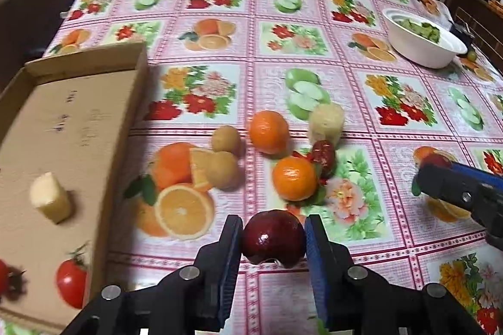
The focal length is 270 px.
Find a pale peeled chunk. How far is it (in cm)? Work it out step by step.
Location: (327, 118)
Edges: (309, 121), (343, 125)
Size in the image = √((343 − 309)² + (125 − 121)²) = 34 px
True size ≈ 3.0 cm
Depth = focal length × true size / size in the image = 270 × 3.0 / 34 = 23.8 cm
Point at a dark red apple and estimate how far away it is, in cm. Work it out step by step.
Location: (272, 234)
Edges: (272, 259), (277, 209)
Size in the image = √((277 − 272)² + (259 − 209)²) = 50 px
True size ≈ 2.2 cm
Depth = focal length × true size / size in the image = 270 × 2.2 / 50 = 11.9 cm
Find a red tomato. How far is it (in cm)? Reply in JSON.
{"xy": [72, 275], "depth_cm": 11.6}
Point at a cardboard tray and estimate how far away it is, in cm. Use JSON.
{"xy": [62, 118], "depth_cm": 22.5}
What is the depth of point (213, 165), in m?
0.19
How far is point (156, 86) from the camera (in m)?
0.28
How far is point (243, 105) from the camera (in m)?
0.27
